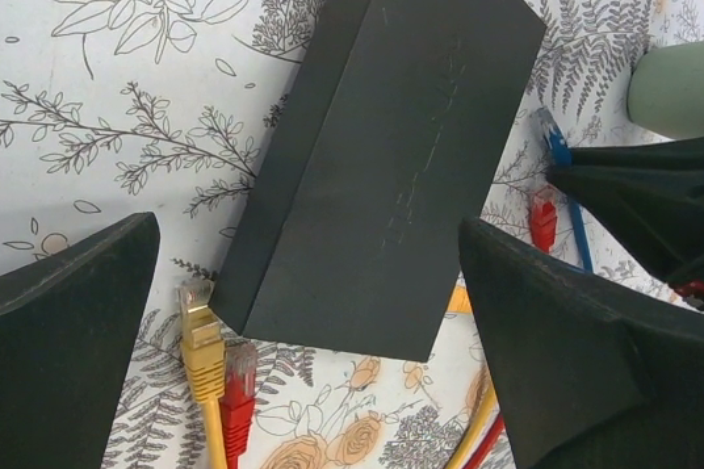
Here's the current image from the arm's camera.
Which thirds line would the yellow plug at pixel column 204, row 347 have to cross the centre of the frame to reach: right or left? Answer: right
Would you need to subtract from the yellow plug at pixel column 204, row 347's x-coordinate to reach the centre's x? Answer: no
